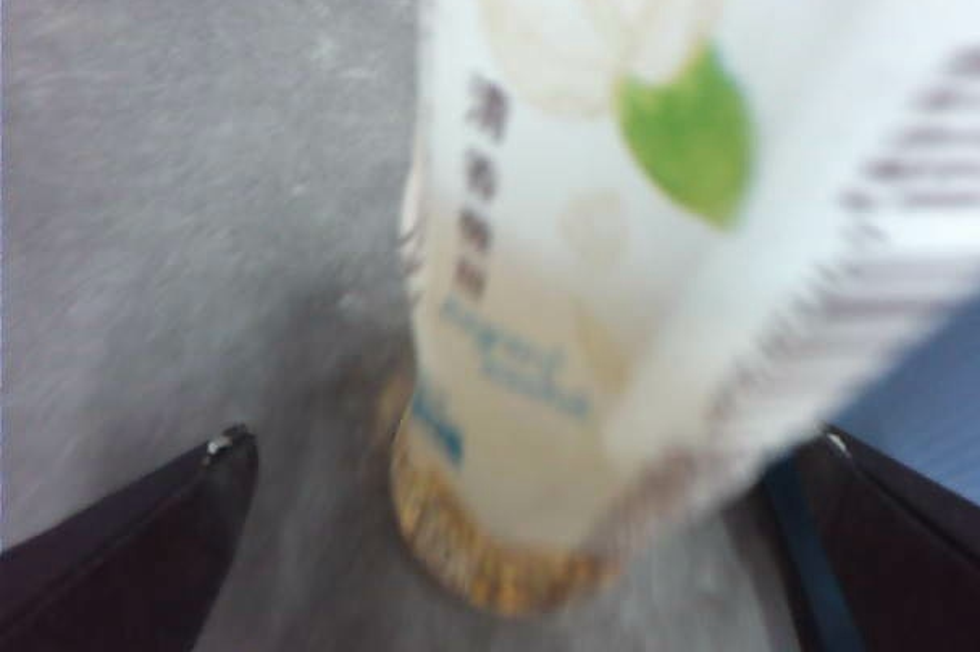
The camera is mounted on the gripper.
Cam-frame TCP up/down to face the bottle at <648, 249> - Up.
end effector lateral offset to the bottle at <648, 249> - 1.0 centimetres right.
